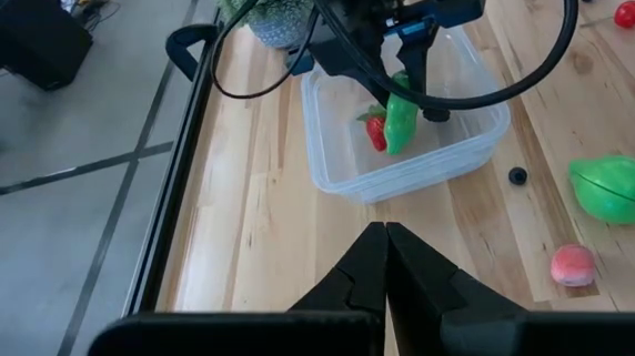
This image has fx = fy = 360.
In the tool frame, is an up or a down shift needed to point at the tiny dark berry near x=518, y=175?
The gripper should go down.
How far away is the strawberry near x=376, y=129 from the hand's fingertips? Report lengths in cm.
I estimate 26.3 centimetres.
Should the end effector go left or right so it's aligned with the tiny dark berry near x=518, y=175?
Right!
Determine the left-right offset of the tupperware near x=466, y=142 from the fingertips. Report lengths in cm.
7.3 centimetres to the right, more or less.
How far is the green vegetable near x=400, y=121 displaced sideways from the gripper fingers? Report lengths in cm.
2.8 centimetres to the right, approximately.
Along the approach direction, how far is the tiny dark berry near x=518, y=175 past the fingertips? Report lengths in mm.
Roughly 196 millimetres.
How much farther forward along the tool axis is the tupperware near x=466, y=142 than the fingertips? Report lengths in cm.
Roughly 17.4 centimetres.
